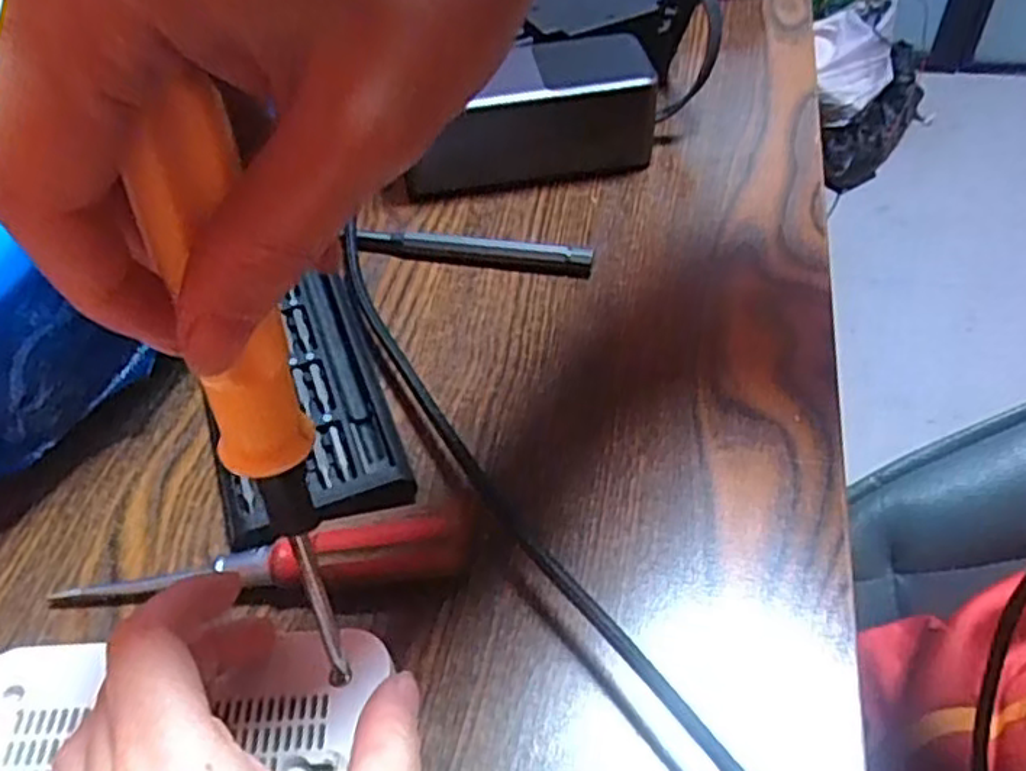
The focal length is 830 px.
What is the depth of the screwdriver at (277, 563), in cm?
27.6
